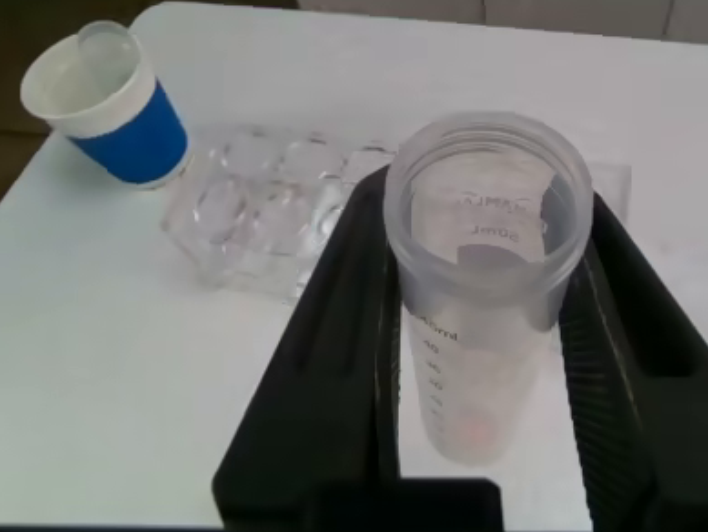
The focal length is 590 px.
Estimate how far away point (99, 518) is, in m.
0.31
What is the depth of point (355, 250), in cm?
10.1
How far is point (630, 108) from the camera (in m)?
0.41
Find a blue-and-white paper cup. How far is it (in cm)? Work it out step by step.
Position in the image: (122, 126)
Edges: (81, 149), (148, 60)
Apparent size = √((148 - 81)² + (149 - 60)²) = 111 px
Actual size ≈ 7.0 cm
Distance from the camera = focal length · actual size / apparent size = 590 · 7.0 / 111 = 37.2 cm
